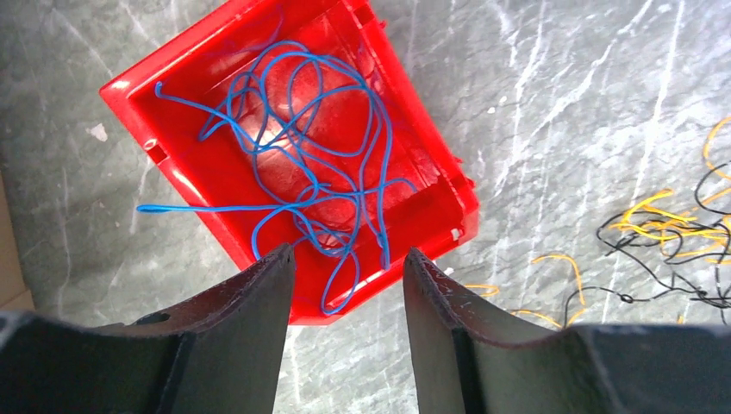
Which of these is closer to the viewer: the point at (556,171) or the point at (474,352)?
the point at (474,352)
Tell me the distance from the viewpoint to the point at (51,168).
9.4 inches
From where this photo was taken, how far away is the point at (665,42)?
10.0 inches
depth of the point at (639,247)
11.7 inches
Please report the distance between the lens and the point at (604,142).
10.6 inches
Give me the range from the camera to the point at (280,111).
9.4 inches
If you measured straight from the point at (639,247) to the point at (280,111) with a ruler, what would you get?
11.7 inches
